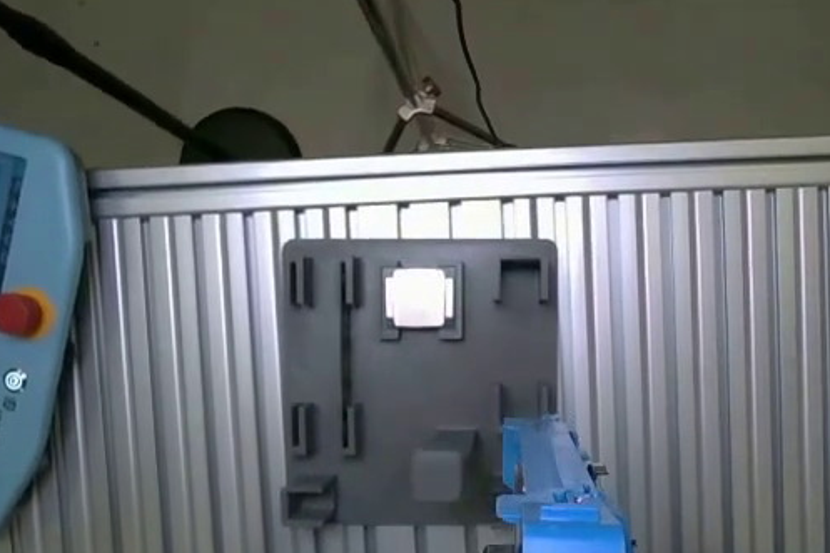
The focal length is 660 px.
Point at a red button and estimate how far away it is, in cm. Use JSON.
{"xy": [14, 311], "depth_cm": 45.4}
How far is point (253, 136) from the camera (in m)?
1.271
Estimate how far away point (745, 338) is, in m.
0.509
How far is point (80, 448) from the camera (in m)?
0.502
